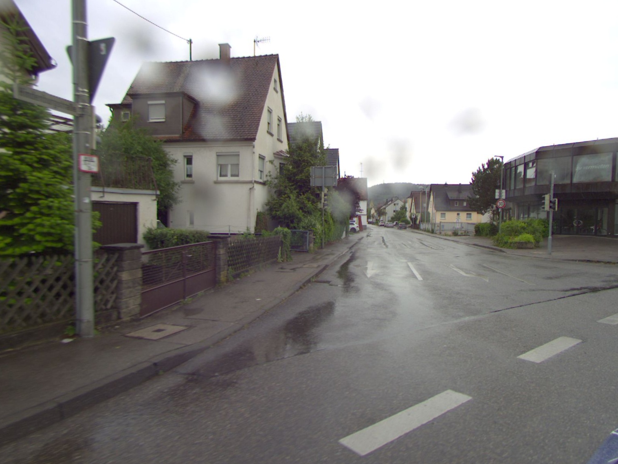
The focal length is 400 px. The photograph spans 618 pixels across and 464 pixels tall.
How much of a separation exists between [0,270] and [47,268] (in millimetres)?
862

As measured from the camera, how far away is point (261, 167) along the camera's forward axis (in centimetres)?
2208

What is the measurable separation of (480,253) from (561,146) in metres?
18.2

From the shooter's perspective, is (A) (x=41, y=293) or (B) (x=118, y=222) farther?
(B) (x=118, y=222)

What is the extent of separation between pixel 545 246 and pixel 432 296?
19.5 metres

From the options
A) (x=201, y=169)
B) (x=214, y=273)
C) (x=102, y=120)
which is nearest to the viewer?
(x=102, y=120)

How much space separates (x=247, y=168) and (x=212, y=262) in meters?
12.1

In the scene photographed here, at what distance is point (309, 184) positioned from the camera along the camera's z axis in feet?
76.9

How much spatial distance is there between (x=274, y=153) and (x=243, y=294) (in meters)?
17.1

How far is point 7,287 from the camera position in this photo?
422 cm

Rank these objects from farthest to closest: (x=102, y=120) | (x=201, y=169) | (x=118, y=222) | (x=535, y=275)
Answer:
(x=201, y=169) > (x=535, y=275) > (x=118, y=222) > (x=102, y=120)

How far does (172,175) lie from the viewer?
21219 mm

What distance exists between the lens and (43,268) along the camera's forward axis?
4.59 m

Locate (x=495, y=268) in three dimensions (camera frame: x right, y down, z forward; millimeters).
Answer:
(6337, 1190, 13957)

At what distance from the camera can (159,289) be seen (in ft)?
21.6

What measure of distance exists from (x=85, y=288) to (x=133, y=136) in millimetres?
15612

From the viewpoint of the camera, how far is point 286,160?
25202 mm

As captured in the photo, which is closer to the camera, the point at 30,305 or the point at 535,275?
the point at 30,305

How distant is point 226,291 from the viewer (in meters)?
8.37

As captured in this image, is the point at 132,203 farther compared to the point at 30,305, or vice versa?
the point at 132,203

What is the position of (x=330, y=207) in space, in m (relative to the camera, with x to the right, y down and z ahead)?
(1.46, -1.58, 27.42)

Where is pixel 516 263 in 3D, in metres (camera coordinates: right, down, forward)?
(7.96, 1.17, 15.75)

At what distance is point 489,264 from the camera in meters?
14.5
